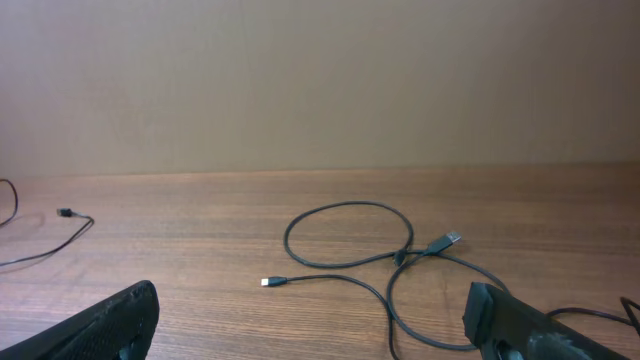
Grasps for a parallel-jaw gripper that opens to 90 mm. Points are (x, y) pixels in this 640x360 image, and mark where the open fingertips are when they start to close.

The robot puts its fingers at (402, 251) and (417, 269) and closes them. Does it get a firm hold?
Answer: No

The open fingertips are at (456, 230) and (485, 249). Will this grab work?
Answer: No

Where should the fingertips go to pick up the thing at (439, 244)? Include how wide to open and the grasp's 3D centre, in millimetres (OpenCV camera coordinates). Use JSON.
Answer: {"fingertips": [[427, 241], [453, 261]], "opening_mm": 45, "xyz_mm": [146, 85, 383]}

